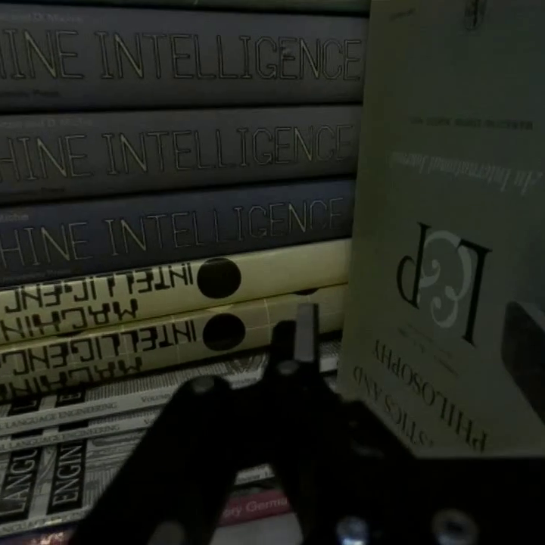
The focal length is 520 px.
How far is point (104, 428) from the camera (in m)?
0.265
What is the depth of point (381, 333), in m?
0.266
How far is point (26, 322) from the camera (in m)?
0.250
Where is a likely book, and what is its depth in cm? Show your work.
Location: (32, 368)
Opposite edges: (117, 325), (126, 376)
Size in pixels = √((126 - 117)² + (376 - 325)²) = 52 px
Real size ≈ 2.8 cm
Distance = focal length · real size / size in pixels = 520 · 2.8 / 52 = 28.0 cm
